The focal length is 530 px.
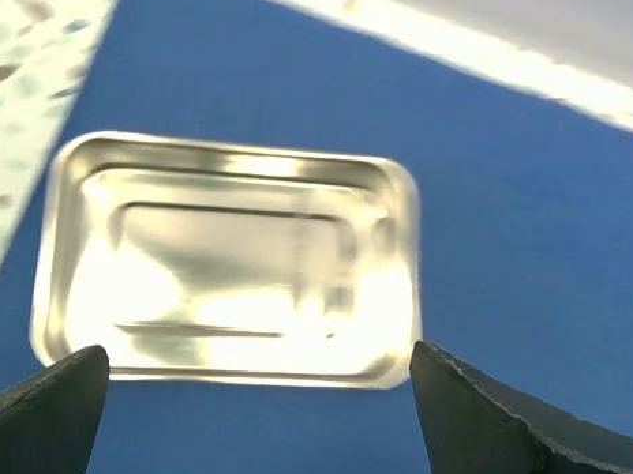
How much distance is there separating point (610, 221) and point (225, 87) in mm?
341

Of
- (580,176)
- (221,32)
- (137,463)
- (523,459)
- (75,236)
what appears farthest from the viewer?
(580,176)

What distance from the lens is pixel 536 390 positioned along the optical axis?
41.1 cm

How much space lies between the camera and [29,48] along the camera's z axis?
40.0 cm

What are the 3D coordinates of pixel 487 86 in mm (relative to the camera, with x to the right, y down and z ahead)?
(147, -129, 472)

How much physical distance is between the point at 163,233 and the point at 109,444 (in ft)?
0.489

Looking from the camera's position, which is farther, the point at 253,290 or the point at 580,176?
the point at 580,176

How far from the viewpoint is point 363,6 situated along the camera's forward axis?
473 mm

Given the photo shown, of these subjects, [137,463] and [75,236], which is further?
[75,236]

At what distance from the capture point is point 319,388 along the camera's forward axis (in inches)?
14.83

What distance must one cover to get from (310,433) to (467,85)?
31.6cm

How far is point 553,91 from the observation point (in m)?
0.492

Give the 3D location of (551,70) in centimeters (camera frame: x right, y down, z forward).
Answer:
(21.3, -15.1, 50.0)

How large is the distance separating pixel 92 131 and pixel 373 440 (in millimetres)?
304

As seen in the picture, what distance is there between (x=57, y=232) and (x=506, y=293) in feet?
1.102

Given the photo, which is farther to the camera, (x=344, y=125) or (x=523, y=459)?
(x=344, y=125)

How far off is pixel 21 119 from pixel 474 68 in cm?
37.4

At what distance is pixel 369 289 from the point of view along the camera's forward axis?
1.322ft

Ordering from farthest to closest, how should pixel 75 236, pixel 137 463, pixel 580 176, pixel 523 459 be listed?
1. pixel 580 176
2. pixel 75 236
3. pixel 137 463
4. pixel 523 459

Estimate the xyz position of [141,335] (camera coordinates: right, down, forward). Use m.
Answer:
(-0.122, 0.069, 0.360)

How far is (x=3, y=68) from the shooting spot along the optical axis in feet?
1.287

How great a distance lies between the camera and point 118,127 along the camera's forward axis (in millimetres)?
392

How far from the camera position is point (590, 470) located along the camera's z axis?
0.066 metres
